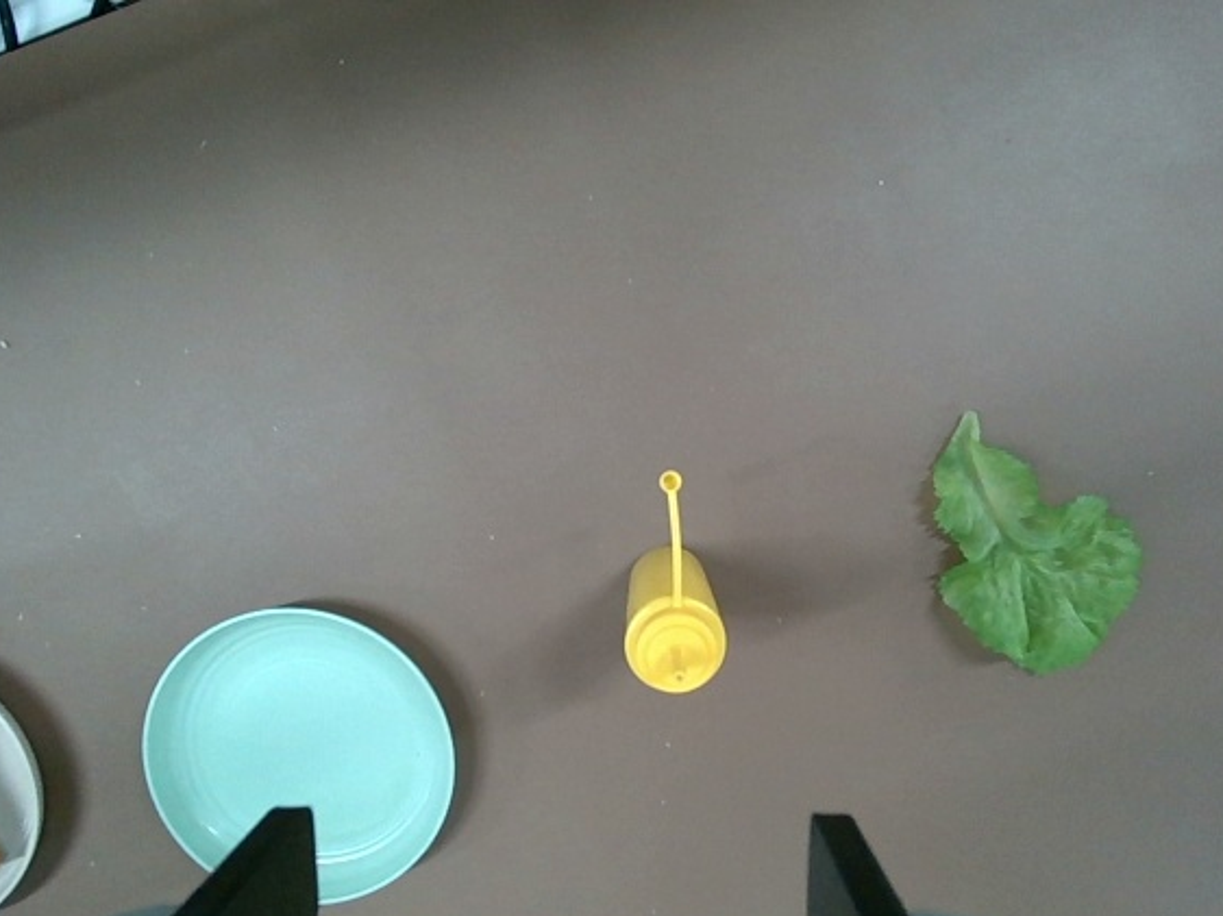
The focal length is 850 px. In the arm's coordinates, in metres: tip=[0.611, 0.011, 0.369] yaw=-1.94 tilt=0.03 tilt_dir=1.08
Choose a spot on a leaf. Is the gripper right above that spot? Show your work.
Leaf: pixel (1034, 571)
Where the gripper would land: (622, 554)
Error right in the picture ≈ 0.255 m
Error up in the picture ≈ -0.011 m
Picture right, in the arm's axes = (cos(yaw), sin(yaw)) = (cos(-1.94), sin(-1.94)) = (-0.361, -0.933)
Picture up, in the arm's axes = (-sin(yaw), cos(yaw)) = (0.933, -0.361)
Move = error right × picture right + error up × picture up = 0.255 × (-0.361, -0.933) + (-0.011) × (0.933, -0.361) = (-0.102, -0.234) m
New position = tip + move = (0.611, 0.011) + (-0.102, -0.234) = (0.509, -0.223) m
Distance to move = √((-0.102)² + (-0.234)²) = 0.255 m
Lined up (within 0.02 m)? 0.255 ≥ 0.02, so no
